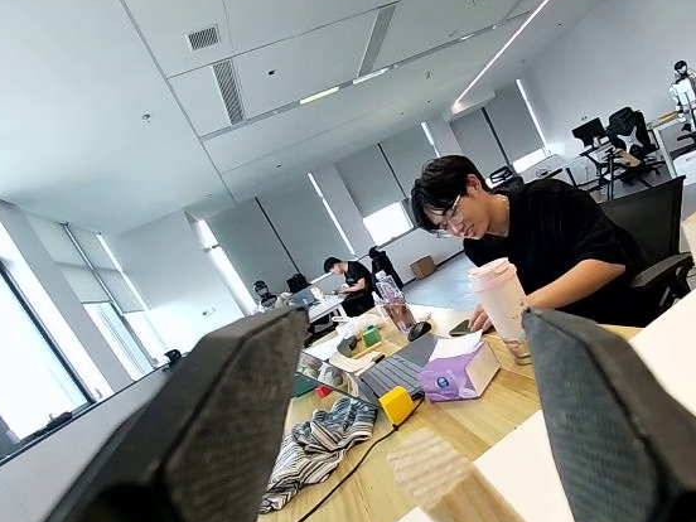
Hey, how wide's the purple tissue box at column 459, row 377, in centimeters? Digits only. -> 7.3
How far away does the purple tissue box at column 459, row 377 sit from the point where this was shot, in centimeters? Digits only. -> 65.1
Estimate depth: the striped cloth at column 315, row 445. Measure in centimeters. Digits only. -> 71.9
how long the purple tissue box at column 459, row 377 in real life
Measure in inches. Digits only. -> 5.7
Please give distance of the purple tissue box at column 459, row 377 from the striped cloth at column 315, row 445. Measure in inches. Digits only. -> 12.1
